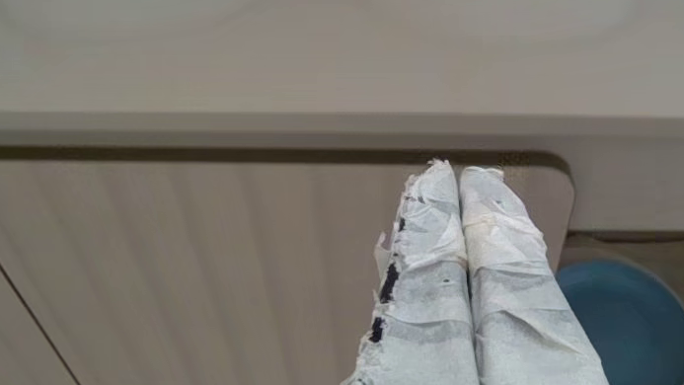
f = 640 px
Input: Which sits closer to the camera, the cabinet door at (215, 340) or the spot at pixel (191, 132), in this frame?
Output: The spot at pixel (191, 132).
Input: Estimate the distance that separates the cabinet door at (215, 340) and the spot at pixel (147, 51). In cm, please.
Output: About 22.7 cm.
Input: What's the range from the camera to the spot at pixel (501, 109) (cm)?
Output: About 36.3 cm.
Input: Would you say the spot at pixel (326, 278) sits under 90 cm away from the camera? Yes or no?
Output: Yes.
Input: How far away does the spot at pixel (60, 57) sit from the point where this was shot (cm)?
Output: About 43.8 cm.
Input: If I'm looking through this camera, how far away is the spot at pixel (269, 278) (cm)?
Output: About 46.4 cm.
